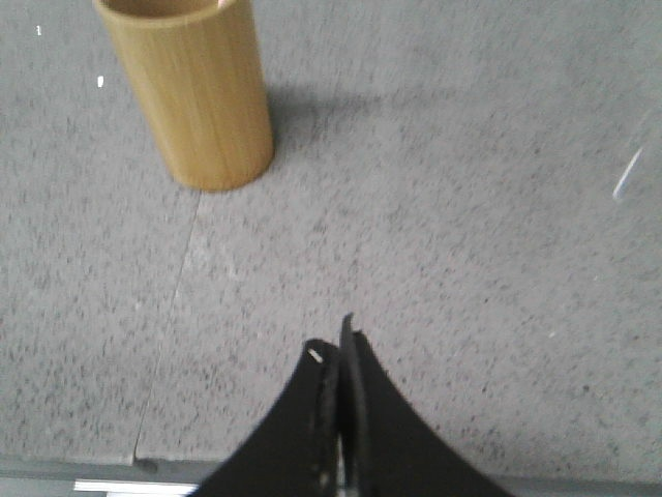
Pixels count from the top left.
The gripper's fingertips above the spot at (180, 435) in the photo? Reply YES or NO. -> YES
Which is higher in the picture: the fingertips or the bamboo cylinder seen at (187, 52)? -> the bamboo cylinder seen at (187, 52)
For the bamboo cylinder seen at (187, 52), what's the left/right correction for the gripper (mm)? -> left: 76mm
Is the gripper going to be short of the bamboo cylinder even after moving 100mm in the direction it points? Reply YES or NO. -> YES
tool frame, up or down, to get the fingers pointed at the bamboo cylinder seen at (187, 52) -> up
